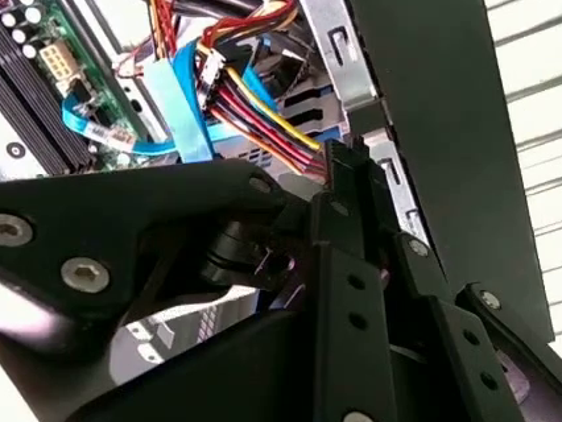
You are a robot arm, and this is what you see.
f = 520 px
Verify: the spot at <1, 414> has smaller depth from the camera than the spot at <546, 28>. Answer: yep
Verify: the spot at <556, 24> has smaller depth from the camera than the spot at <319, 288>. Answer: nope
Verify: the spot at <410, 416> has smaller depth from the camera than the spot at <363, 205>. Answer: yep
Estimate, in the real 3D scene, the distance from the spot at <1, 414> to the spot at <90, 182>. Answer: Best guess: 37 mm.
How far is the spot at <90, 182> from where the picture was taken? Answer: Roughly 89 mm from the viewpoint.
